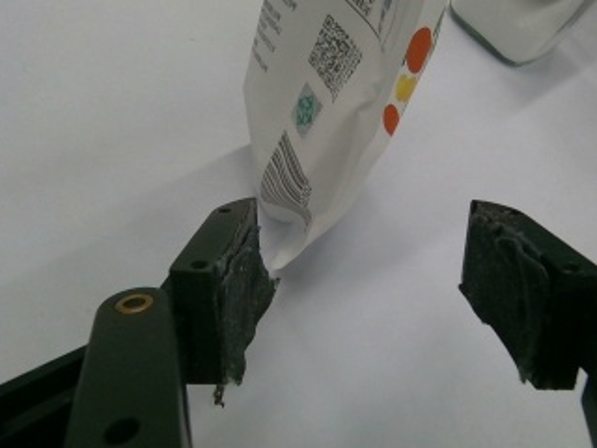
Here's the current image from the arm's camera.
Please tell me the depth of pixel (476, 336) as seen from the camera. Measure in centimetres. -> 16.0 cm.
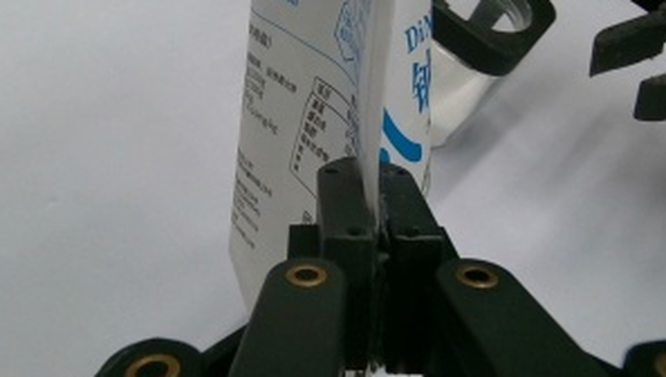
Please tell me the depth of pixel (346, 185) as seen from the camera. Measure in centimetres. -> 10.1 cm.
